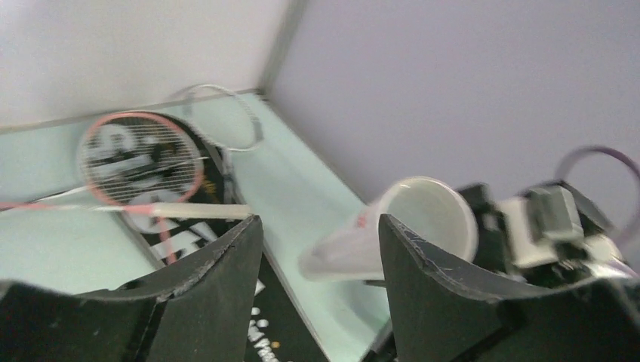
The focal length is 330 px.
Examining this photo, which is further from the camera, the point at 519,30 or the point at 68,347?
the point at 519,30

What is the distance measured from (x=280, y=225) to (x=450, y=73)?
1.657ft

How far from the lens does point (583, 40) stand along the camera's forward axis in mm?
567

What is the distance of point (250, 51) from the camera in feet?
2.98

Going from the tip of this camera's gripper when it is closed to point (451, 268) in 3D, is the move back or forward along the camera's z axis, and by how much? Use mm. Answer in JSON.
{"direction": "back", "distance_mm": 65}

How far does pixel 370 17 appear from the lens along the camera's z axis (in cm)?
78.5

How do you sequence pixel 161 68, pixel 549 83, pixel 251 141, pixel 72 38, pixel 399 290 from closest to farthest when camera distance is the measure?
pixel 399 290 → pixel 72 38 → pixel 549 83 → pixel 161 68 → pixel 251 141

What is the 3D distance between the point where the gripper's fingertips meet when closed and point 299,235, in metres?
0.57

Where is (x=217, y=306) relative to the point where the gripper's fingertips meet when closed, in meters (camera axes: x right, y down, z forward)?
(-0.025, 0.016, -0.063)

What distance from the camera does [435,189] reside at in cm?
22.0

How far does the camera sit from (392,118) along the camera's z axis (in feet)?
2.74

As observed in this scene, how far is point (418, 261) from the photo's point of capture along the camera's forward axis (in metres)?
0.09

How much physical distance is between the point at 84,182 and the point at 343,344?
0.55 meters

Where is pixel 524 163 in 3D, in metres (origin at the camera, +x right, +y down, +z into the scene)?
(0.430, -0.040, 0.686)

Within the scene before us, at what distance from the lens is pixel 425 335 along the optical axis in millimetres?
80

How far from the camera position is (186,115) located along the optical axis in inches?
30.00

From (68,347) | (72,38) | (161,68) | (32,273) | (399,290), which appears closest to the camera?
(68,347)

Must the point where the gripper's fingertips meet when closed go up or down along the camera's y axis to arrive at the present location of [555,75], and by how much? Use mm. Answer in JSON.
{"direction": "up", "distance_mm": 219}

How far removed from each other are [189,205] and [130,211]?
0.301 feet

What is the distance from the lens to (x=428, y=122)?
78.2cm

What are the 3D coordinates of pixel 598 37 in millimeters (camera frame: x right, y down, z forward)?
(476, -250, 554)

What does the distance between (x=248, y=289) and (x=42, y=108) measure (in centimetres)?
71.4

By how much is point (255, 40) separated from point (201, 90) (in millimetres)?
204

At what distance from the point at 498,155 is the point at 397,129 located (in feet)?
0.80

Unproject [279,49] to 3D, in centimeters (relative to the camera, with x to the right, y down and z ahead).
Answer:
(-12.7, -39.4, 96.1)

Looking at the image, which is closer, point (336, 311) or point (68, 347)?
point (68, 347)
